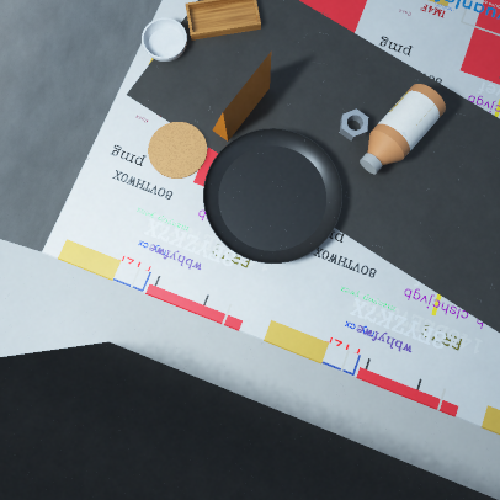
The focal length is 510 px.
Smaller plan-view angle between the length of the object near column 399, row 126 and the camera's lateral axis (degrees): 48 degrees
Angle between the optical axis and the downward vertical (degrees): 8 degrees
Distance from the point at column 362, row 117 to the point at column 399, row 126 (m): 0.07 metres
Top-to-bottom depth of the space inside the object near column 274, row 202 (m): 0.02 metres
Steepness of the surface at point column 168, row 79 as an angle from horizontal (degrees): 0 degrees
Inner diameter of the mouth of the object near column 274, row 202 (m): 0.20 metres
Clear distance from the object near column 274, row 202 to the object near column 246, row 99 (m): 0.01 metres
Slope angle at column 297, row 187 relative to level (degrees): 0 degrees
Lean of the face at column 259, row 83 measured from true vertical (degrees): 0 degrees
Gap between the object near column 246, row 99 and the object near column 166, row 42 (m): 0.11 metres
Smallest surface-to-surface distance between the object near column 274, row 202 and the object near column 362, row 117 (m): 0.04 metres
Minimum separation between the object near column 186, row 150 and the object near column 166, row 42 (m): 0.10 metres
